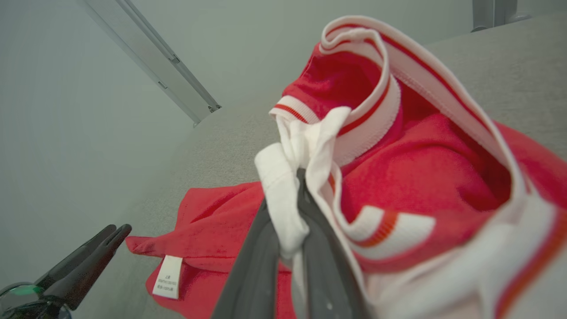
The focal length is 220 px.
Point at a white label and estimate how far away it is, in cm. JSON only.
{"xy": [167, 277], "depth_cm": 18.3}
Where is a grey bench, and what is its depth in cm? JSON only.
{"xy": [510, 79], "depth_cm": 16.4}
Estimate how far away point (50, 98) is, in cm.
57.9
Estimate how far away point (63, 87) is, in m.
0.605
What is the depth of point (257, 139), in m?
0.310
